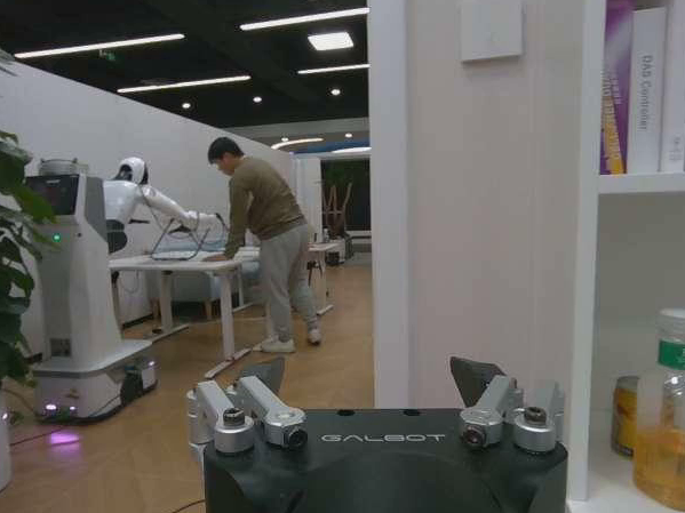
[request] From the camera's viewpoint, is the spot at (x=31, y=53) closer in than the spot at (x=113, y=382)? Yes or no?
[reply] No.
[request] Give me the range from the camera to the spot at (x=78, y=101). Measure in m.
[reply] 3.65 m.
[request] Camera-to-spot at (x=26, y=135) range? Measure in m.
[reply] 3.21 m.
